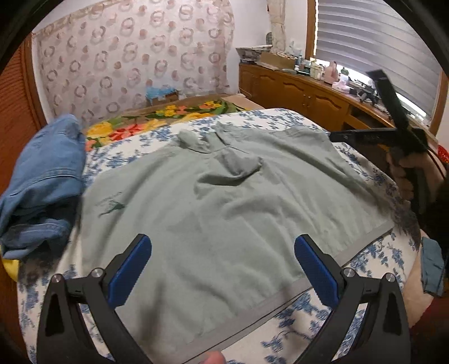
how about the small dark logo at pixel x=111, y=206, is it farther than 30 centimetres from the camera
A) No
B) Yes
A) No
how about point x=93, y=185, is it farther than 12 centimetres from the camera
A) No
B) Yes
B) Yes
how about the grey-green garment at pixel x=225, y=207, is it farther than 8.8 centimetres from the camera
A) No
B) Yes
B) Yes
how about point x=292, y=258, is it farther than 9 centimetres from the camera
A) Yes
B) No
A) Yes
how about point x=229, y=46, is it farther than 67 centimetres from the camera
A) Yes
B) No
A) Yes
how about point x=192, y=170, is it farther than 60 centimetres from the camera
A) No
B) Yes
A) No
